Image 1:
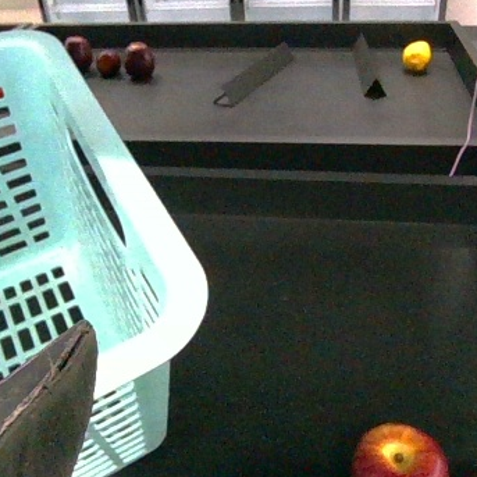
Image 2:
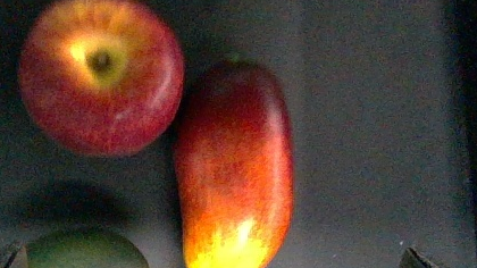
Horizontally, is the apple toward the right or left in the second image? Left.
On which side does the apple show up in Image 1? Right.
